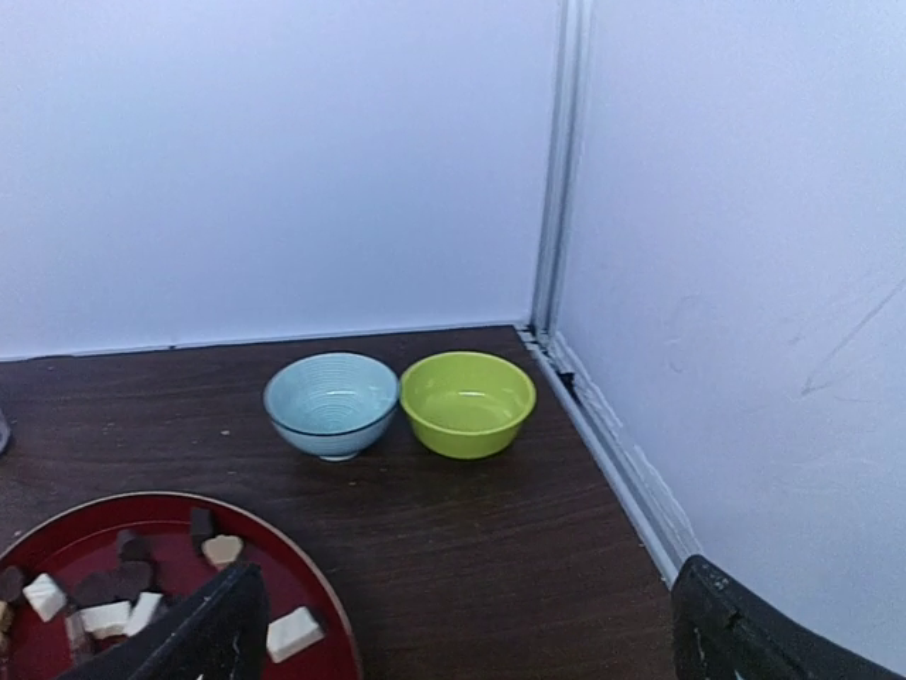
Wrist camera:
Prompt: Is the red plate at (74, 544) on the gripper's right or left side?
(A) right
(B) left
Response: (B) left

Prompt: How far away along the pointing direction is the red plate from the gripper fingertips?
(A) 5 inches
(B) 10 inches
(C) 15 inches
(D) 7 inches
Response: (A) 5 inches

